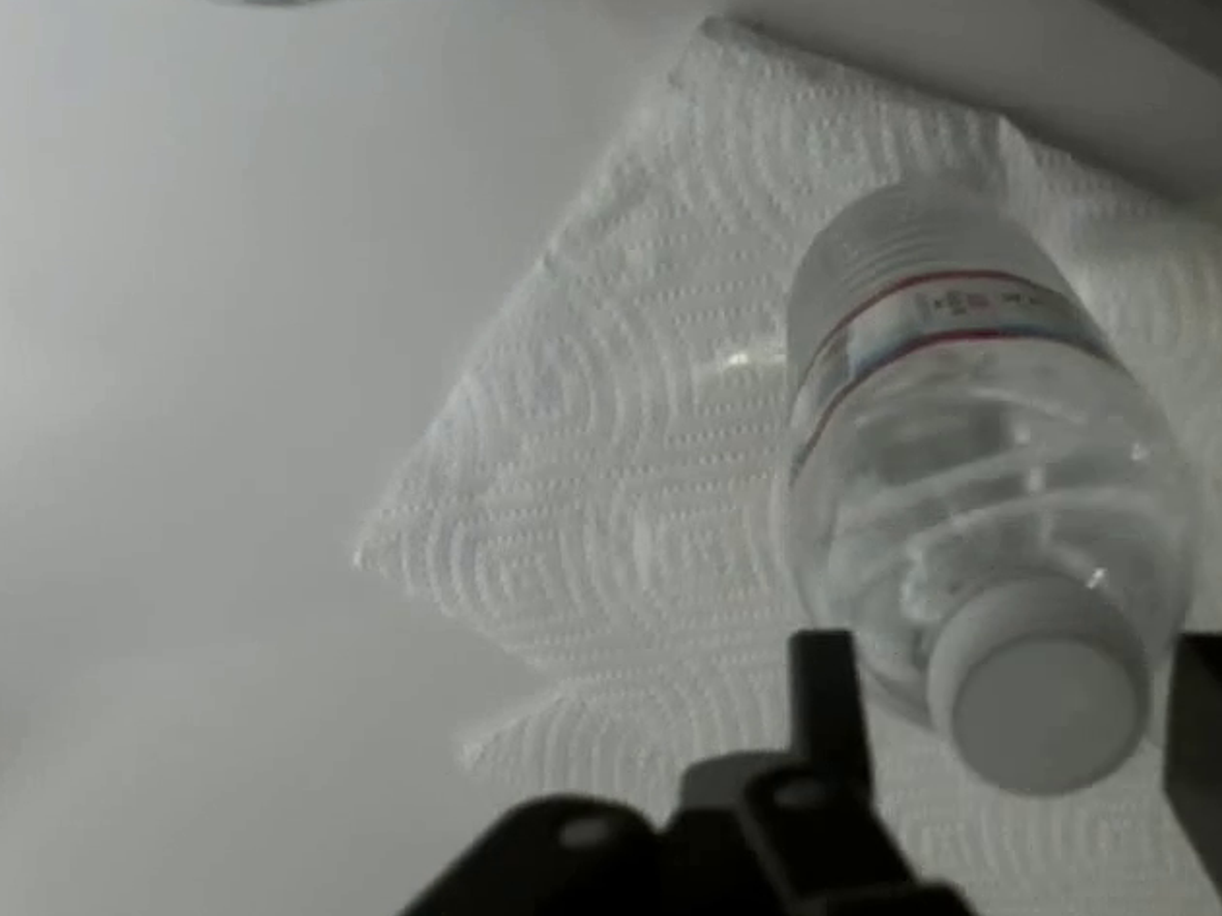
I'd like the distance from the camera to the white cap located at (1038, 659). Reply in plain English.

Roughly 0.160 m.

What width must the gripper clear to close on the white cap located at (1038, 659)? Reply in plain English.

My estimate is 0.025 m.

